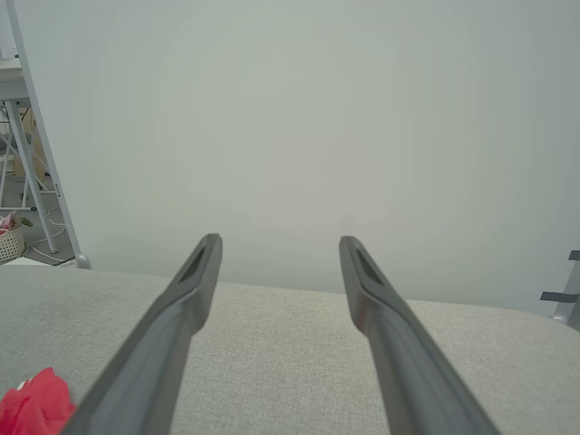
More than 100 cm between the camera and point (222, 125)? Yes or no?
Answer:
No.
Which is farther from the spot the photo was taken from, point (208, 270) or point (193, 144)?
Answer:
Point (193, 144).
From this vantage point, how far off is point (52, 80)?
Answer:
65.2 cm.
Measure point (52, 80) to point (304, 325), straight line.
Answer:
79.2 cm.
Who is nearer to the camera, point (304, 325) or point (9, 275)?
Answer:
Point (304, 325).
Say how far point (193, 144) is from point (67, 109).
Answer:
34.2 cm.
